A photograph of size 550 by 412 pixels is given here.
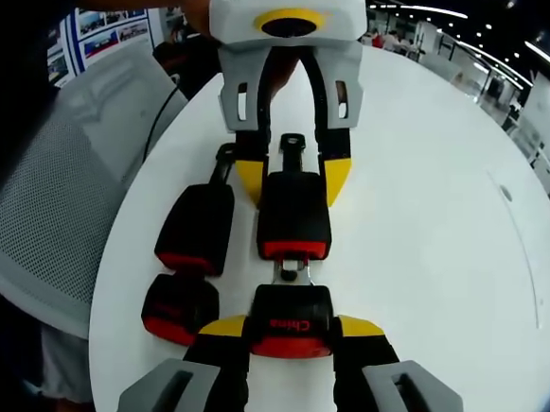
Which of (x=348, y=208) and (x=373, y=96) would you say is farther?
(x=373, y=96)

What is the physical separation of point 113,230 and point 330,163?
24.3 centimetres

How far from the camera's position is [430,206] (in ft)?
0.58

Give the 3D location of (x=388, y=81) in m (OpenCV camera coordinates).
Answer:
(0.321, -0.371, 0.432)

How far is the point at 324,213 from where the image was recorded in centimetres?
14.4

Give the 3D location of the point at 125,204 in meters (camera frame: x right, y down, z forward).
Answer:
(-0.187, -0.005, 0.200)

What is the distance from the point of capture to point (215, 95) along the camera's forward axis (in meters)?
0.36

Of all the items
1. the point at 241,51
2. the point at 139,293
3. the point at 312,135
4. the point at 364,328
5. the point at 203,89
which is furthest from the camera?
the point at 203,89

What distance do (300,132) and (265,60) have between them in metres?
0.15

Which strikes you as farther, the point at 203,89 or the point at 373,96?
the point at 203,89

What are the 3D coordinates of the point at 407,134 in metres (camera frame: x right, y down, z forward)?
(0.211, -0.120, 0.258)

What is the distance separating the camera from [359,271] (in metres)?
0.14

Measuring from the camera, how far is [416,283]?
13.0 centimetres

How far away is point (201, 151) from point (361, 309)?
24.8 centimetres

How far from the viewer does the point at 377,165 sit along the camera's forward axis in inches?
8.37

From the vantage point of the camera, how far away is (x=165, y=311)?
102 mm

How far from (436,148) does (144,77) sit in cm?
56.3

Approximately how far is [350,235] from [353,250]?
0.047 feet

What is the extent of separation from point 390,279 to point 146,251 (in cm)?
22.2

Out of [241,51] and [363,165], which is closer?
[241,51]

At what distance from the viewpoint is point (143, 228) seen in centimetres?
17.8

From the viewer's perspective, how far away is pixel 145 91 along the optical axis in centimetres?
30.5

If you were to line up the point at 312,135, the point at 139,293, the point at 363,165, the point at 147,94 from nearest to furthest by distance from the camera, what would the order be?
the point at 139,293, the point at 363,165, the point at 312,135, the point at 147,94
